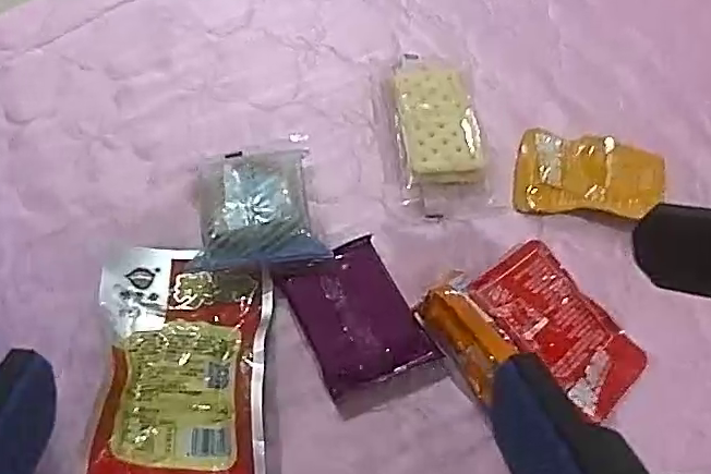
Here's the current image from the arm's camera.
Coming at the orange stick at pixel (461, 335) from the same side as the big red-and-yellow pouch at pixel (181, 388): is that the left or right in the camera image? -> Left.
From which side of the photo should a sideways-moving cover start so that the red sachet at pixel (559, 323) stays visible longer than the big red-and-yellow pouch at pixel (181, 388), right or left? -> Left.
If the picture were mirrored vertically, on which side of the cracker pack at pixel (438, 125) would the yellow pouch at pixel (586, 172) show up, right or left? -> Right.
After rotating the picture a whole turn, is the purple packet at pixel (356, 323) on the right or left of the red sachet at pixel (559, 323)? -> Left.
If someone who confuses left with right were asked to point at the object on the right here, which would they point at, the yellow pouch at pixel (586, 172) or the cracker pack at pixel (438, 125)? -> The cracker pack.
